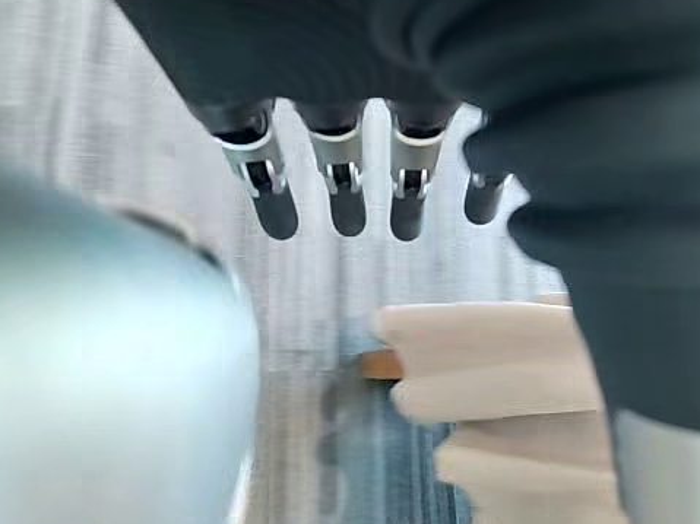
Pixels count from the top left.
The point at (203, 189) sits 57.0 cm from the camera.
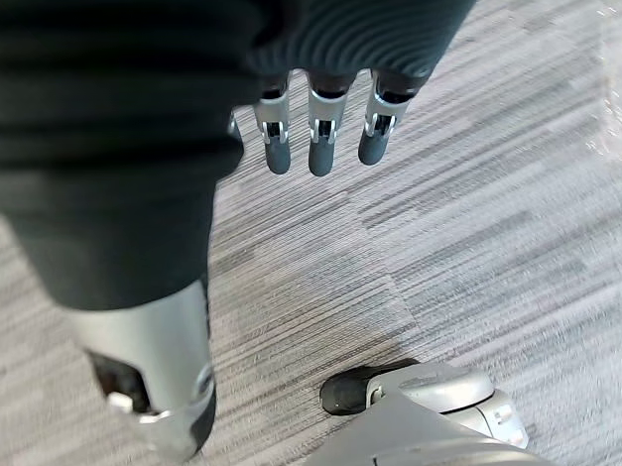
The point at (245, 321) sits 54.8 cm from the camera.
